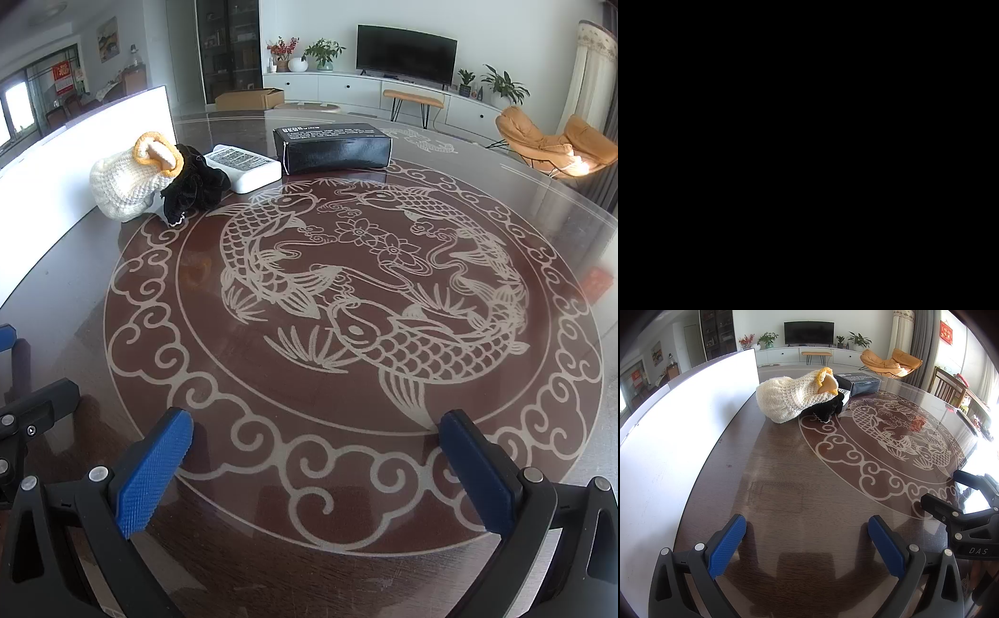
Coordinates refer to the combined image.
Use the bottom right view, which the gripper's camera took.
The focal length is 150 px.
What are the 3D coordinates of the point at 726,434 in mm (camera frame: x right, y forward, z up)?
(-115, 185, 58)

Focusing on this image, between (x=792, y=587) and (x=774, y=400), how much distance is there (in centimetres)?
18.1

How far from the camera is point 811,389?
15.1cm

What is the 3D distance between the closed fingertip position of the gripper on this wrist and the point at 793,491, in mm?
22

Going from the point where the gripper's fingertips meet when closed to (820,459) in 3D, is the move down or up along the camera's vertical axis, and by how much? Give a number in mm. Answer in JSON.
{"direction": "up", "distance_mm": 51}

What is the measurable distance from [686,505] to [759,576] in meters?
0.11

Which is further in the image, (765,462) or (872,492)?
(765,462)

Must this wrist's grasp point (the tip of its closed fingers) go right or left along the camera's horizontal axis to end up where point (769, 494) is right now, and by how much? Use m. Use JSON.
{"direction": "left", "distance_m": 0.033}

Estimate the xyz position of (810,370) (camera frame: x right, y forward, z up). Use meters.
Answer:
(0.013, 0.372, 0.325)

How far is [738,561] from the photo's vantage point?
0.307ft

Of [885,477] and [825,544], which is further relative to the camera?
[885,477]

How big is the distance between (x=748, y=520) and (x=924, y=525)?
173 mm

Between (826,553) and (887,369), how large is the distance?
6.583 ft

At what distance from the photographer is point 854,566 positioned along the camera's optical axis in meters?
0.09

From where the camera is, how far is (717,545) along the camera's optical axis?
0.07m

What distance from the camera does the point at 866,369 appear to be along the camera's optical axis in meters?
1.58

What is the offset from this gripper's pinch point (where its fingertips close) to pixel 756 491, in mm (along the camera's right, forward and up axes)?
(-46, 1, 18)

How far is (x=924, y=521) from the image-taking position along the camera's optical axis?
0.353 ft

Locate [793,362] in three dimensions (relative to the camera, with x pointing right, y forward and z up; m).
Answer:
(-0.220, 2.081, 2.049)

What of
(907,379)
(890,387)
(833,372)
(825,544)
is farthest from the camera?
(907,379)

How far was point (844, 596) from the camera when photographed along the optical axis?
79 millimetres

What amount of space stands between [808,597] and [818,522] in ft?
0.21

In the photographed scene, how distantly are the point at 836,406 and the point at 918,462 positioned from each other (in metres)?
0.14

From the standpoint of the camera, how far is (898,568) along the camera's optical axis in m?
0.05

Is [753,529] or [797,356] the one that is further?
[797,356]

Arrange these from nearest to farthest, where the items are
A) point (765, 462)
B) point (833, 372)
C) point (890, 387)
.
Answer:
point (765, 462)
point (890, 387)
point (833, 372)

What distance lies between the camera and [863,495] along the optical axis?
12.9cm
